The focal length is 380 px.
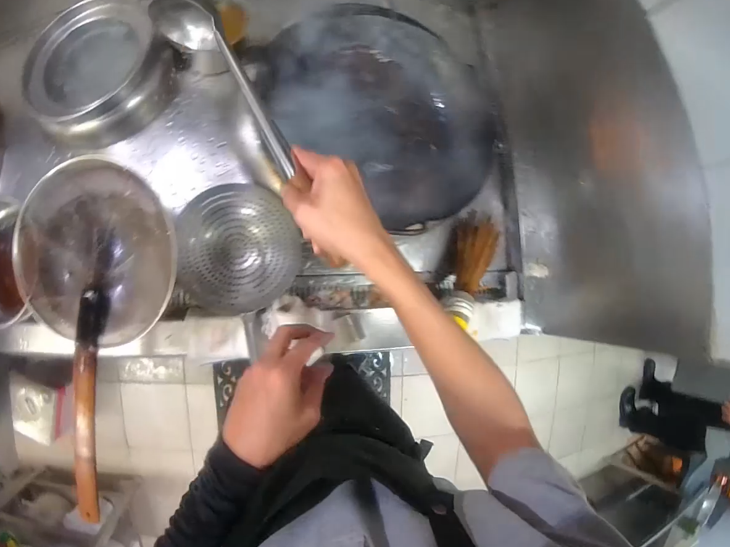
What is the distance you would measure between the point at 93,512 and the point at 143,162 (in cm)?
72.7

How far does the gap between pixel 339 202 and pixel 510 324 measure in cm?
61.2

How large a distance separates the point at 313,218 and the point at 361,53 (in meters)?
0.53

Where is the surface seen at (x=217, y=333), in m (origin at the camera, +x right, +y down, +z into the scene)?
(-0.273, 0.112, 0.664)

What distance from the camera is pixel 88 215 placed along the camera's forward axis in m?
0.48

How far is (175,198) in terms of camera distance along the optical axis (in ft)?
2.37

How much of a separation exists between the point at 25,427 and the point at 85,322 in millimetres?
1082

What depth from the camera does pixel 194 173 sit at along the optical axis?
731mm

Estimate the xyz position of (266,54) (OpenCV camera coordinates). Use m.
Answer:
(-0.175, -0.424, 0.625)

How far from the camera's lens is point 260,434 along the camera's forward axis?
12.04 inches

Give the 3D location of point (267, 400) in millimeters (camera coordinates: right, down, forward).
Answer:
(-85, 113, 316)

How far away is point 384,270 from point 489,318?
1.714 feet

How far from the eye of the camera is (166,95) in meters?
0.65

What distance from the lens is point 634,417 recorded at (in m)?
1.95

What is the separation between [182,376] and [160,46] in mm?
1263

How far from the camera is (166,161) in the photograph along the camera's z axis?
71.2cm

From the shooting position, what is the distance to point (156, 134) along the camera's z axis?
0.70m

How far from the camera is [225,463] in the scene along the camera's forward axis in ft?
1.00

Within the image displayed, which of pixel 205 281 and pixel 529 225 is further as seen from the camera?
pixel 529 225
